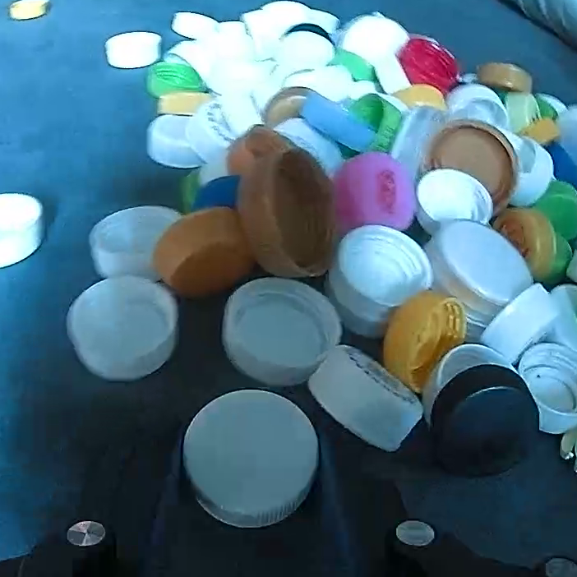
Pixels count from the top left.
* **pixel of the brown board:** no brown board in view
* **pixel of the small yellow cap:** [30, 10]
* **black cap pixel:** [482, 417]
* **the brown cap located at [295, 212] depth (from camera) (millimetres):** 143
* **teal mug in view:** NO
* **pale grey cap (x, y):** [251, 455]
